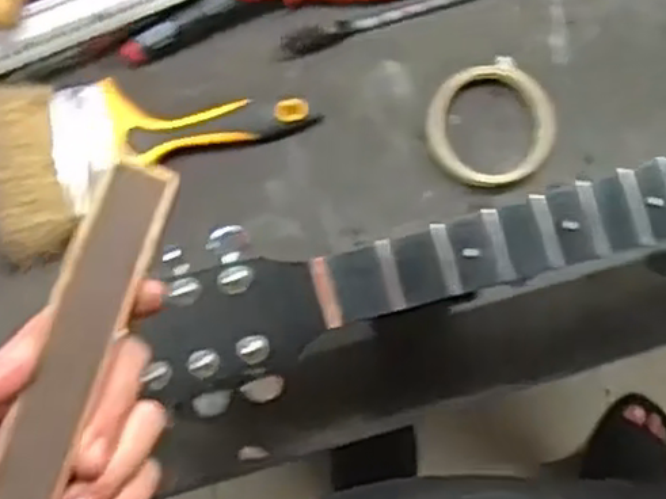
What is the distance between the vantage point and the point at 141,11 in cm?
65.2

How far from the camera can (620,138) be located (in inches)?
26.66

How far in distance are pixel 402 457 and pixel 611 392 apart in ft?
1.076

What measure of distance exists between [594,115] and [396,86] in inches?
5.86

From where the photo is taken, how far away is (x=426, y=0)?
0.673 meters

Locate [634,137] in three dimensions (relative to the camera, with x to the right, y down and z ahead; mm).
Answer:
(224, -84, 677)

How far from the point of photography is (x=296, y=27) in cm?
66.7

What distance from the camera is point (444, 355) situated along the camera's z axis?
26.30 inches

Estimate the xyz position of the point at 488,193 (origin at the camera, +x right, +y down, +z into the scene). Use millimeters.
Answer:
(115, -42, 673)

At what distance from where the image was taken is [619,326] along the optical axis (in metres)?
0.665

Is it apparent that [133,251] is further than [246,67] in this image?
No

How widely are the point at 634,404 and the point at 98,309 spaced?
1.152 meters

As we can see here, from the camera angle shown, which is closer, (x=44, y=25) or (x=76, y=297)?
(x=76, y=297)

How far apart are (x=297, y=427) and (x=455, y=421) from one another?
799 mm

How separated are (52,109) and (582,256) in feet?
1.221

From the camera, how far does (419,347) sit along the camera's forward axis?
0.667 metres

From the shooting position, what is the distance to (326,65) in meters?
0.675

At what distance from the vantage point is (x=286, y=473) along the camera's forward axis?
1416 mm

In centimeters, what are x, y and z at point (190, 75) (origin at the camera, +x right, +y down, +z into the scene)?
(-10.1, -12.5, 66.0)

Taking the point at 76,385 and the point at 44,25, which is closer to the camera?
the point at 76,385

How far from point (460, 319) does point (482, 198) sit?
89mm
